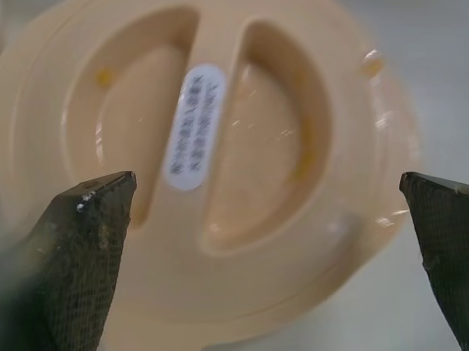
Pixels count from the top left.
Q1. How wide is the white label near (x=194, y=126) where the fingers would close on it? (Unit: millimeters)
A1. My estimate is 13mm.

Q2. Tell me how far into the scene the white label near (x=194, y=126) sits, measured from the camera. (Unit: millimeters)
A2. It's 113mm away.

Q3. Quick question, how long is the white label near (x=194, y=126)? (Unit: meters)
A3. It's 0.040m long.

